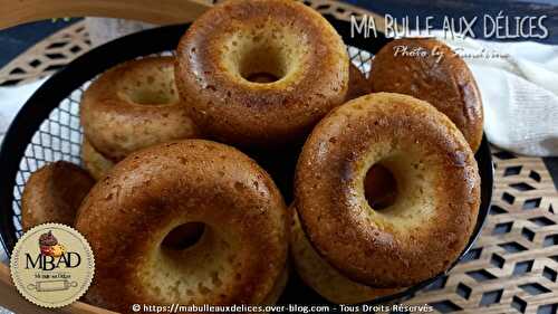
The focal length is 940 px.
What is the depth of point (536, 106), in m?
0.47
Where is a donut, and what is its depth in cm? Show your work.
Position in the image: (172, 205)
Edges: (83, 234), (286, 222)
Size in the image = sqrt((286 - 83)^2 + (234 - 222)^2) = 203 px
Physical size ≈ 7.3 cm
Depth = focal length * physical size / size in the image = 940 * 7.3 / 203 = 33.8 cm
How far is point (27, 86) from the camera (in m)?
0.47
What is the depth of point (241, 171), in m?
0.34
